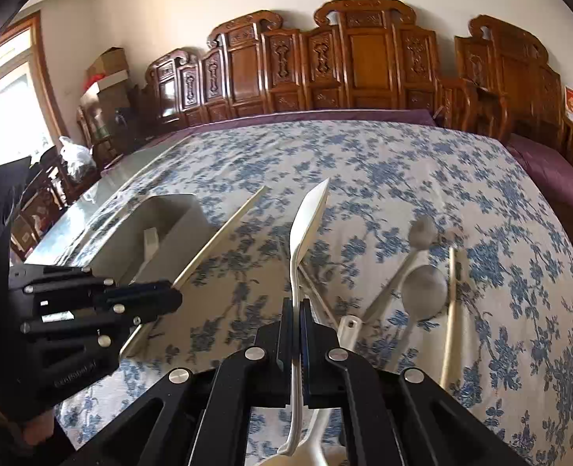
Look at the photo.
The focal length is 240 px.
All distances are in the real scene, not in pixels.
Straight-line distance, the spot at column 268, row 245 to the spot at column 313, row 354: 0.201 m.
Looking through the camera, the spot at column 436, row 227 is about 0.244 m away.
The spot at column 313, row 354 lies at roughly 0.078 m from the camera.
